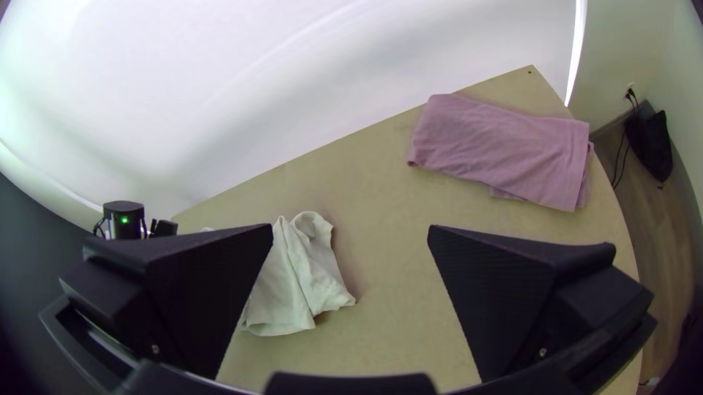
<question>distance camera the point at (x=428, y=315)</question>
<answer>305mm</answer>
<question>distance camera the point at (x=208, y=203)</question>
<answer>675mm</answer>
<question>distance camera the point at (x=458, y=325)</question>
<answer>279mm</answer>
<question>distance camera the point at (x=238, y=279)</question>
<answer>74mm</answer>
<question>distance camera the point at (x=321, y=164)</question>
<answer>525mm</answer>
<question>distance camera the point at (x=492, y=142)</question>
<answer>343mm</answer>
